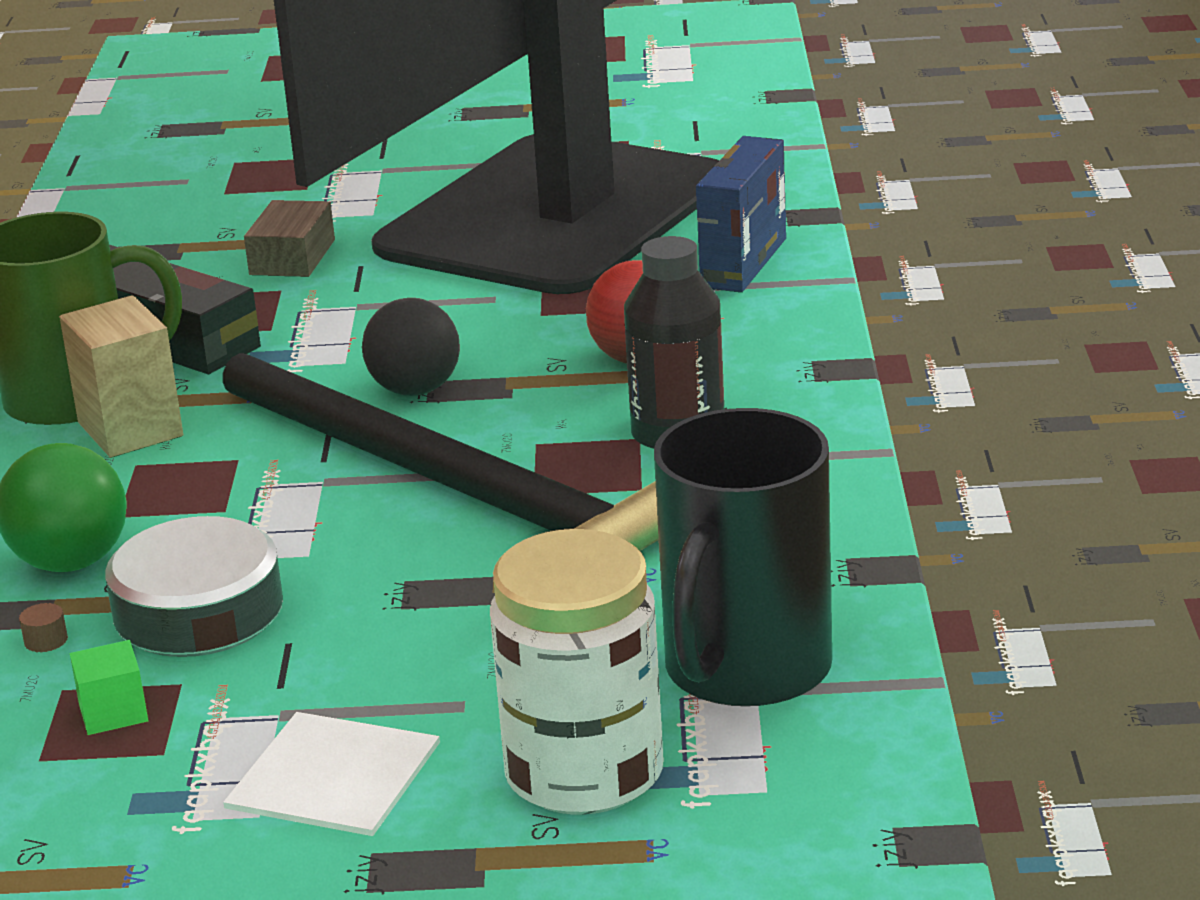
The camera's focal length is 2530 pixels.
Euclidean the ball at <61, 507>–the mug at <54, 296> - 19 centimetres
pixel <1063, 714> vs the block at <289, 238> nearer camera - the block at <289, 238>
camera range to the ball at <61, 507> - 128 centimetres
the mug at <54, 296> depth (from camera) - 143 centimetres
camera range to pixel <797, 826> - 109 centimetres
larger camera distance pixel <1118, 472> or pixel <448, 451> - pixel <1118, 472>
